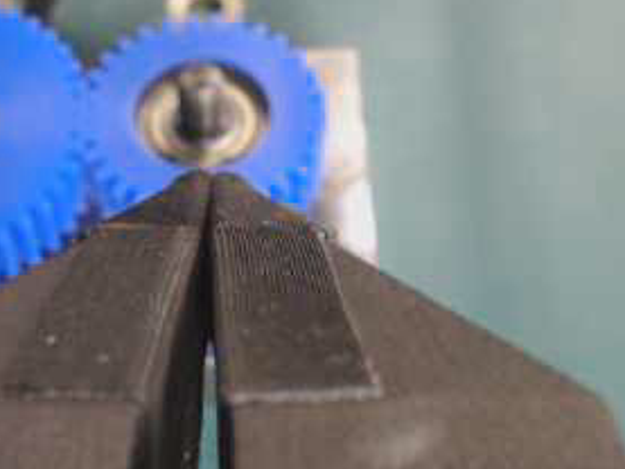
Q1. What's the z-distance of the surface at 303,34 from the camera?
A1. 410 mm.

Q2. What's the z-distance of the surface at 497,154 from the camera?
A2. 389 mm.

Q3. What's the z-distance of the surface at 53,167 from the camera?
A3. 325 mm.

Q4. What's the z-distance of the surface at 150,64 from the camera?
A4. 339 mm.

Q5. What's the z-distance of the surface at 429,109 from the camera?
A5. 397 mm.

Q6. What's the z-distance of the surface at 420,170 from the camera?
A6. 386 mm.

